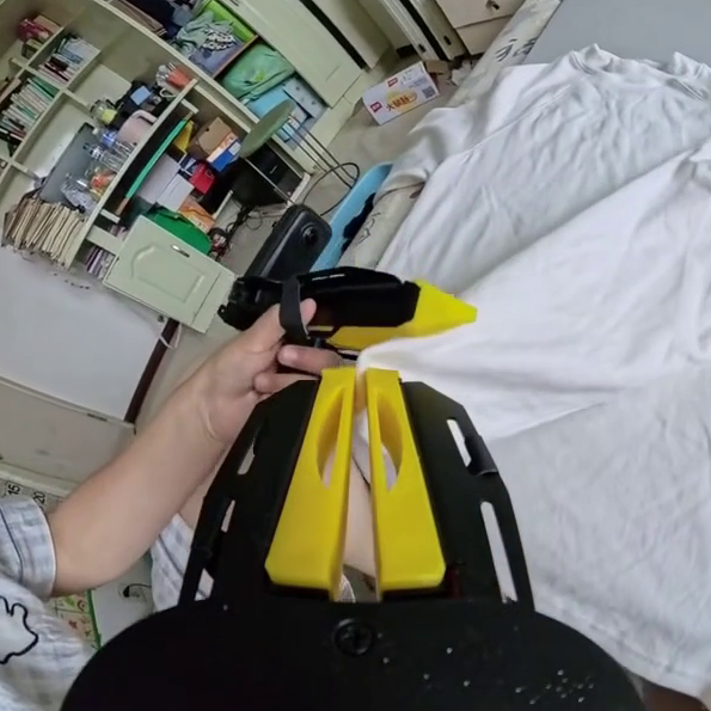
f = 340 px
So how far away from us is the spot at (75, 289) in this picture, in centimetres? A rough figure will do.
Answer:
about 160 cm
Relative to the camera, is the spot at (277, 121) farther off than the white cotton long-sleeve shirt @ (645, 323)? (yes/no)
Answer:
yes
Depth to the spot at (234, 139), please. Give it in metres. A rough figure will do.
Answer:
about 1.66 m
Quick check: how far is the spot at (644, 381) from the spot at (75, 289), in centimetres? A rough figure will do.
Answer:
about 239 cm
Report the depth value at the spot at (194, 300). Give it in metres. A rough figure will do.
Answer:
about 1.89 m
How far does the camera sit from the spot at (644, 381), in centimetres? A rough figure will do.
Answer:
about 20 cm
